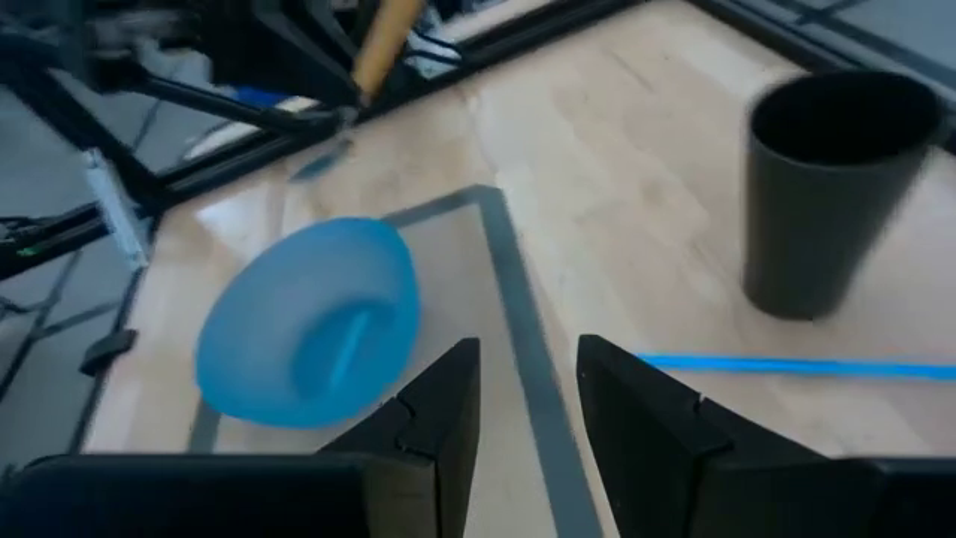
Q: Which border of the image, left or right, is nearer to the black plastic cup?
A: right
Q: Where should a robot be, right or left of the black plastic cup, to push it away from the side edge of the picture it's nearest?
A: right
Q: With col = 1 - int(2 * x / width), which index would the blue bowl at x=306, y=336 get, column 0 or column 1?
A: column 1
